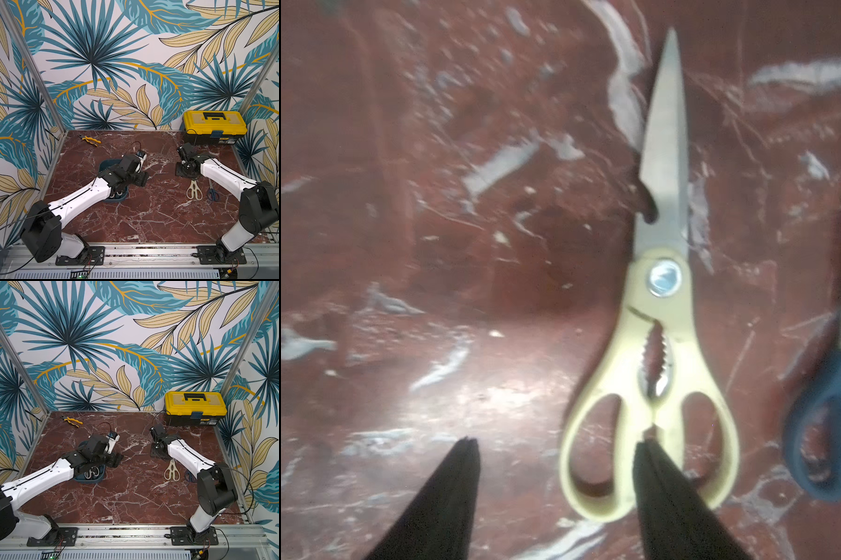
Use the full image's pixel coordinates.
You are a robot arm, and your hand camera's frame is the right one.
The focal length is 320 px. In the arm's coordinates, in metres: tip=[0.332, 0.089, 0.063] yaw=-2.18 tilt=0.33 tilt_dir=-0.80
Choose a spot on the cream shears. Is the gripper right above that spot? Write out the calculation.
Cream shears: at (653, 340)
Where the gripper would land: (549, 377)
Gap right in the image ≈ 0.048 m
Gap up in the image ≈ 0.017 m
Image right, in the arm's axes = (cos(yaw), sin(yaw)) = (cos(-2.18), sin(-2.18)) = (-0.572, -0.820)
Image up, in the arm's axes = (-sin(yaw), cos(yaw)) = (0.820, -0.572)
Move = gap right * image right + gap up * image up = 0.048 * (-0.572, -0.820) + 0.017 * (0.820, -0.572) = (-0.014, -0.049) m
New position = tip + move = (0.332, 0.089) + (-0.014, -0.049) = (0.318, 0.040) m
Distance to move = sqrt((-0.014)^2 + (-0.049)^2) = 0.051 m
Lined up (within 0.02 m)? 0.051 >= 0.02, so no
